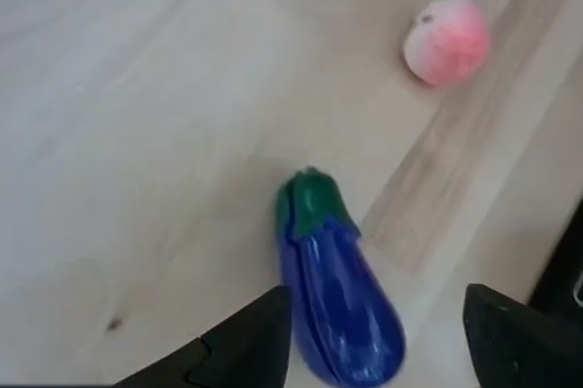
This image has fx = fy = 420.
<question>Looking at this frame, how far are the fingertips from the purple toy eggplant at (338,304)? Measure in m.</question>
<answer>0.018</answer>
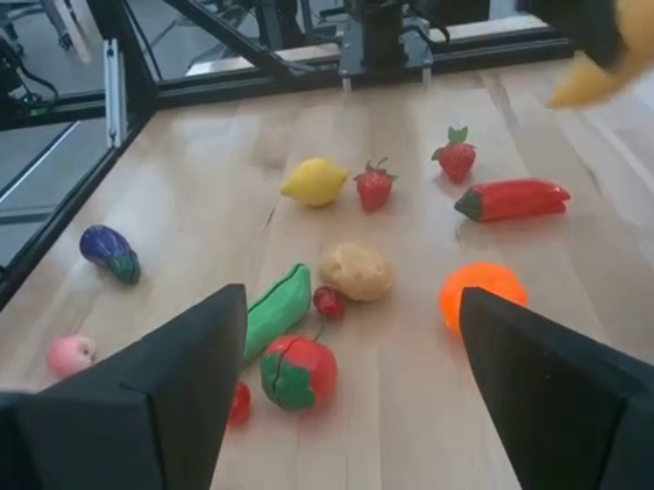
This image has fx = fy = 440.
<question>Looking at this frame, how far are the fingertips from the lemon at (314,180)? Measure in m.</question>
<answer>0.300</answer>
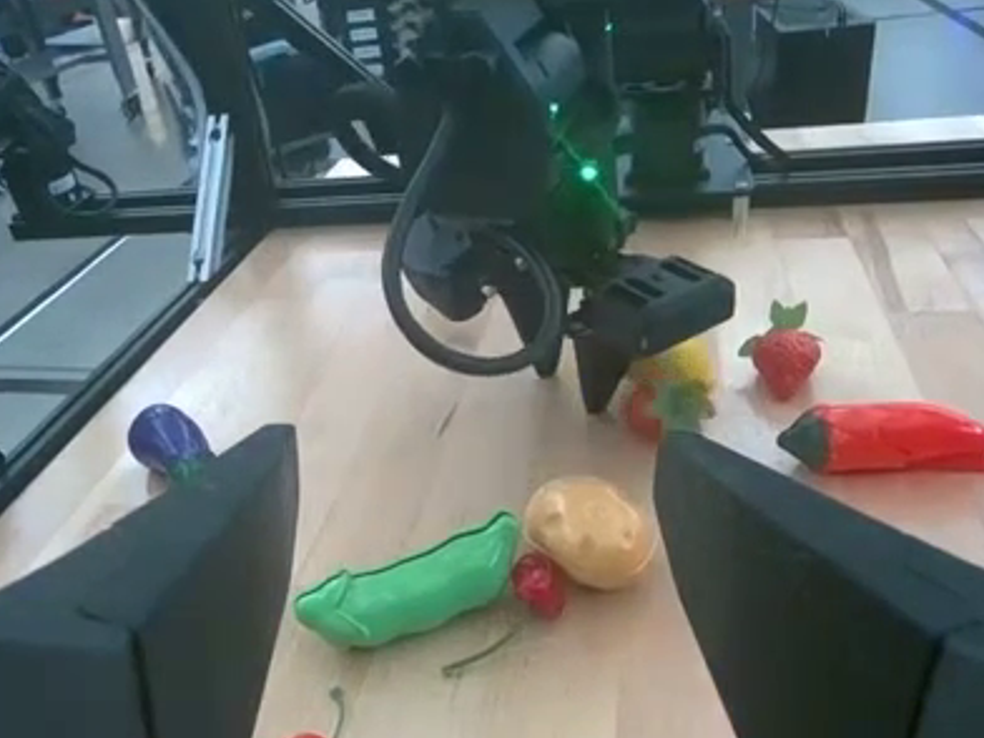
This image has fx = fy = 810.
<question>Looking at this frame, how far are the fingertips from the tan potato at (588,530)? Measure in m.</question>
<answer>0.226</answer>
